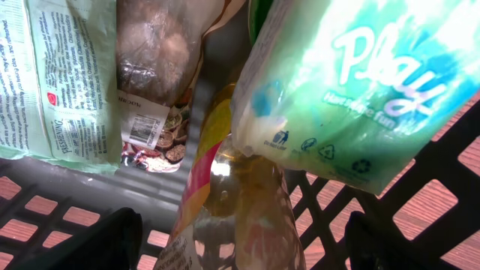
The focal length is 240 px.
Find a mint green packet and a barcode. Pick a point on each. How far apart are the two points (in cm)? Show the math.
Mint green packet: pixel (361, 77), depth ≈ 5.4 cm
Barcode: pixel (144, 123), depth ≈ 15.1 cm
Difference across the image ≈ 8.7 cm
Depth difference = 15.1 - 5.4 = 9.7 cm
Distance = √(difference across the image² + depth difference²) = √(8.7² + 9.7²) = 13.0 cm
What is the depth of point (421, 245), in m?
0.10
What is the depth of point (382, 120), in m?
0.06
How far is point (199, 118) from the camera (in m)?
0.18
